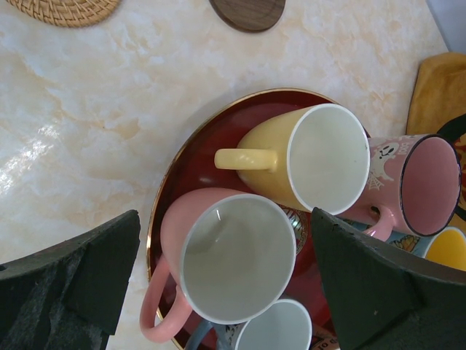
Treating the image as a 2D array with row 0 at the bottom, is the blue-grey cup located at (x=282, y=327) in a lower-numbered row than the pale yellow cup located at (x=304, y=158)?
yes
To crop this photo so the blue-grey cup located at (x=282, y=327) stays in but the pink cup located at (x=410, y=196) is cut off, which side should I trim from, right or left?
right
If you crop this photo a little at a time from the top edge, which of the pink cup located at (x=410, y=196) or the blue-grey cup located at (x=282, y=327) gets cut off first?
the pink cup
If something is placed just right of the blue-grey cup located at (x=282, y=327) in the picture, is it on the side of the blue-grey cup located at (x=282, y=327) that faces the pink cup located at (x=410, y=196)?
yes
